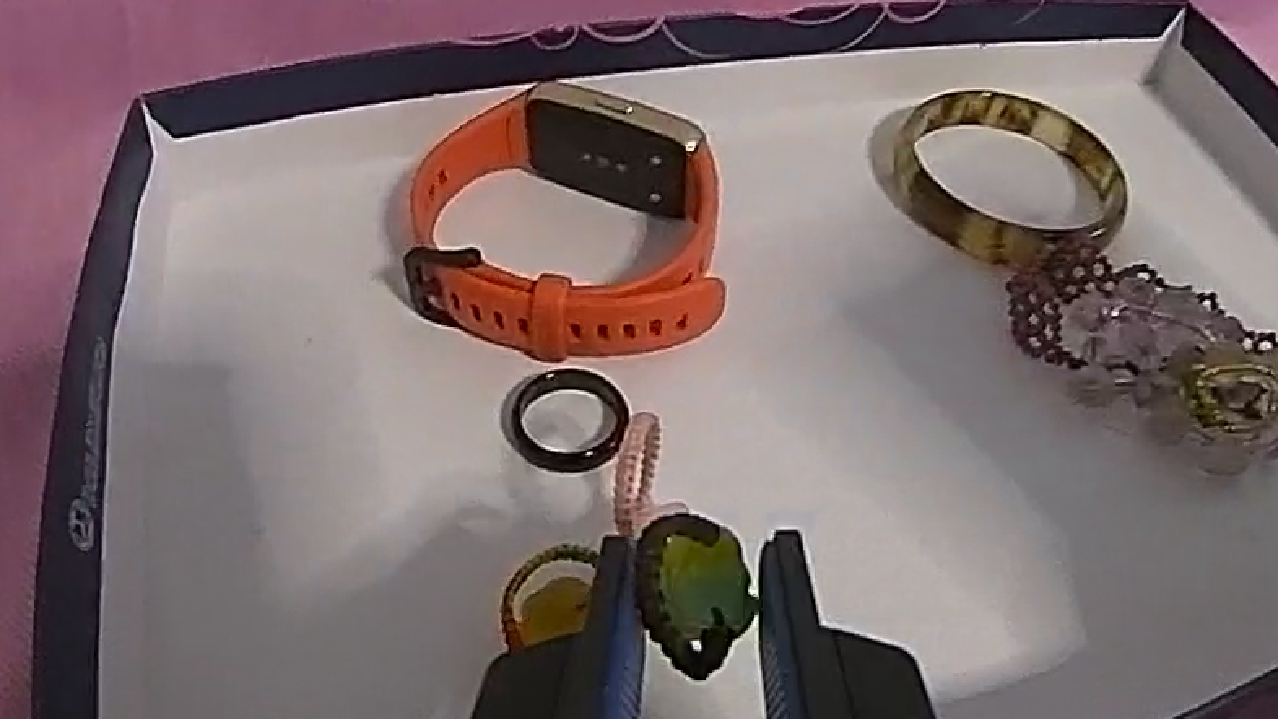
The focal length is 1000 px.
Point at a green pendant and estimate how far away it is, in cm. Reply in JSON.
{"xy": [695, 594], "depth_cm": 12.4}
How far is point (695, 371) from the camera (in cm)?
20.2
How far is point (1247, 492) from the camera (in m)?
0.191
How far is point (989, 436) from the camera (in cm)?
19.7
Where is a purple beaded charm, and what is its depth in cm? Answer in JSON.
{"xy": [1156, 370], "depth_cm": 20.3}
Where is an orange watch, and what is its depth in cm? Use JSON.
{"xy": [571, 223], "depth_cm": 22.8}
